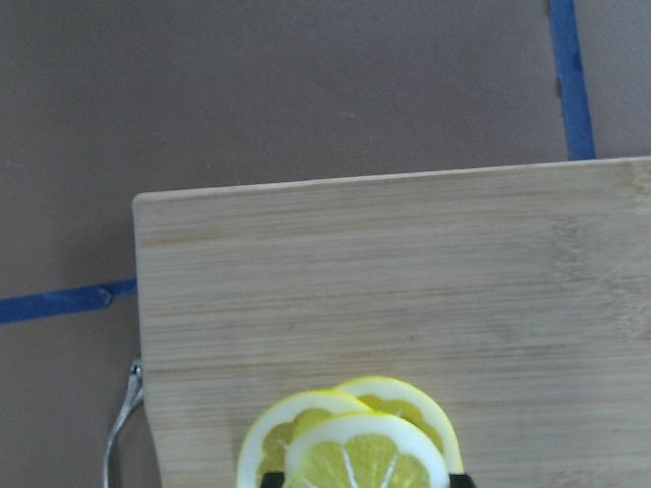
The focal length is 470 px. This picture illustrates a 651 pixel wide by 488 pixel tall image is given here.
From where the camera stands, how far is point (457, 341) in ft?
0.557

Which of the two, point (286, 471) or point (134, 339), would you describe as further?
point (134, 339)

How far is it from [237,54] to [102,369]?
141 mm

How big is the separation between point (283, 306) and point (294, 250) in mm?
21

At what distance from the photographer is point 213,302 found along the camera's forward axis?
173mm

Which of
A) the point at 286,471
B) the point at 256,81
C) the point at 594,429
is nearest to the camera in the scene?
the point at 286,471

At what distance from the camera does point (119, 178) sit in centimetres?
19.4

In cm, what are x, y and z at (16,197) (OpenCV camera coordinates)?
(-12.9, -1.9, 19.6)

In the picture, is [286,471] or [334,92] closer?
[286,471]

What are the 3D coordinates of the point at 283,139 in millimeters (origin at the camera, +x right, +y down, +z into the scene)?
(-18, -42, 192)

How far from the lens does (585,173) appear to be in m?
0.167

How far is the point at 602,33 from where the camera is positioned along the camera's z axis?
187 millimetres

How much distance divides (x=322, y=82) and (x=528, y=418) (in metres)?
0.150

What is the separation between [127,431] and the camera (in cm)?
19.3

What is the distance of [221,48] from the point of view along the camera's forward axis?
193 mm

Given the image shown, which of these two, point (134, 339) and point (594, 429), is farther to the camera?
point (134, 339)

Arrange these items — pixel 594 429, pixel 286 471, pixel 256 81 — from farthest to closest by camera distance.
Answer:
pixel 256 81 > pixel 594 429 > pixel 286 471

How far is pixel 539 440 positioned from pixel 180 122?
7.24 inches

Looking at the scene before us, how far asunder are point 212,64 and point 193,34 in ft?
0.048

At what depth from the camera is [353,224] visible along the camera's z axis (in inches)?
6.72

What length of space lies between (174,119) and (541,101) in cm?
14.9

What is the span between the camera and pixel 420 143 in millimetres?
190

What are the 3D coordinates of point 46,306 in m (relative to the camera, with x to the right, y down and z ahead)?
(-0.117, 0.027, 0.195)
